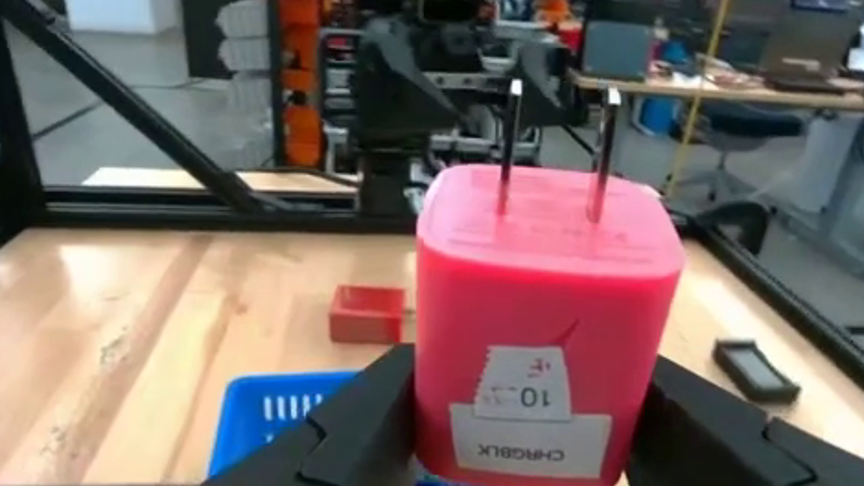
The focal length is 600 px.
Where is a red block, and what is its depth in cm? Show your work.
Location: (365, 306)
Endpoints: (330, 313), (402, 317)
Apparent span = √((402 - 330)² + (317 - 313)²) = 72 px
Physical span ≈ 5.3 cm
Distance from the camera = focal length · physical span / apparent span = 600 · 5.3 / 72 = 44.2 cm
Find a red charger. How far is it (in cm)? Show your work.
Location: (549, 273)
Endpoints: (417, 317), (657, 342)
Apparent span = √((657 - 417)² + (342 - 317)²) = 241 px
Physical span ≈ 3.0 cm
Distance from the camera = focal length · physical span / apparent span = 600 · 3.0 / 241 = 7.5 cm
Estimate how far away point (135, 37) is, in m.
4.50
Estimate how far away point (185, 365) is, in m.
0.41
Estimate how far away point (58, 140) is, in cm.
292.3
